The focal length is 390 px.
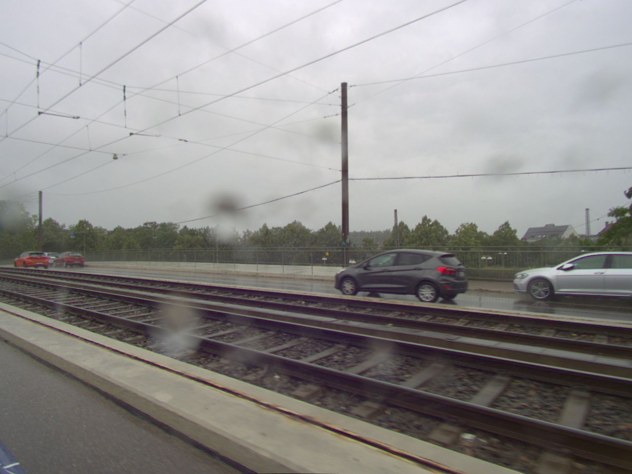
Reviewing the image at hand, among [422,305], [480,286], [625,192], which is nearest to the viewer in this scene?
[422,305]

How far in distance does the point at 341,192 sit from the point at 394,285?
14.2 metres

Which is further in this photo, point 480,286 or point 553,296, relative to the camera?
point 553,296

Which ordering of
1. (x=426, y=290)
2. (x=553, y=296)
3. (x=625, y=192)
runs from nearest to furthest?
(x=426, y=290) < (x=553, y=296) < (x=625, y=192)

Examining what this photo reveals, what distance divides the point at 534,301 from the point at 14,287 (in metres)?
19.1

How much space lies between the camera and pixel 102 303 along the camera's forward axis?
32.8 ft

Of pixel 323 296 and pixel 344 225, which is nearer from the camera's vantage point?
pixel 323 296

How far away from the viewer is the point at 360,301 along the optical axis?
9.67 m

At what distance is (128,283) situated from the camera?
1548 cm

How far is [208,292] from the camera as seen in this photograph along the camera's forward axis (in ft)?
39.9

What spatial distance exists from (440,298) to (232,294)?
5842mm

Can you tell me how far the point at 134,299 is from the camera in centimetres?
1037

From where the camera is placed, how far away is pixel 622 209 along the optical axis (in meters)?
22.2

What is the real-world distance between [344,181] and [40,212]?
57.8 meters

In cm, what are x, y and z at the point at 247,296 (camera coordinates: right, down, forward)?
(-195, 164, 1107)

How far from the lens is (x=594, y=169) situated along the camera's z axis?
1685 centimetres

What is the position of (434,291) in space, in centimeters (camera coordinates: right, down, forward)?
(313, 140, 1072)

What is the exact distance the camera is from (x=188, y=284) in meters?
14.5

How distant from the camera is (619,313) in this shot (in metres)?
11.2

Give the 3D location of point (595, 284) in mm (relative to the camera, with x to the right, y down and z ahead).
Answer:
(7755, 1273, 11500)

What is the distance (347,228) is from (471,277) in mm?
14917

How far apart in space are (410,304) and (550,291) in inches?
220
